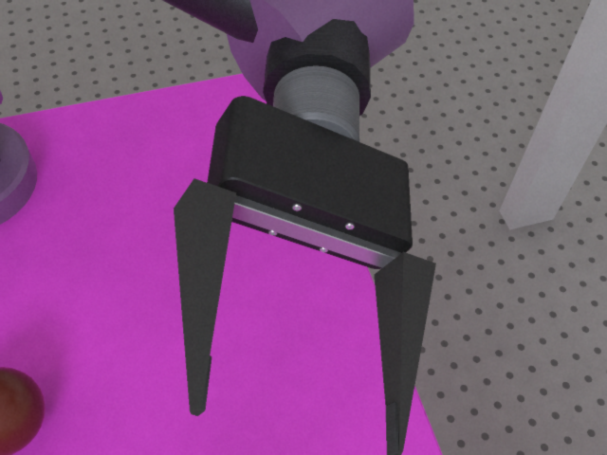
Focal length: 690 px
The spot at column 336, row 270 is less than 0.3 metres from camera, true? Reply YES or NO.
NO
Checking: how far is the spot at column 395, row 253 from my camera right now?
Approx. 0.41 metres
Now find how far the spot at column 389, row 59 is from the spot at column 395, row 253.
Approx. 1.49 metres
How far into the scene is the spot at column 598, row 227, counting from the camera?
Approx. 1.53 metres
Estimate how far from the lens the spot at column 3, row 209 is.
Approx. 0.64 metres
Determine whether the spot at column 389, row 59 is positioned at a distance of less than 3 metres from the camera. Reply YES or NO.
YES
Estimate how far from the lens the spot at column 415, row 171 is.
Approx. 1.61 metres
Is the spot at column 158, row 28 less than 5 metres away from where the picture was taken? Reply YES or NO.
YES
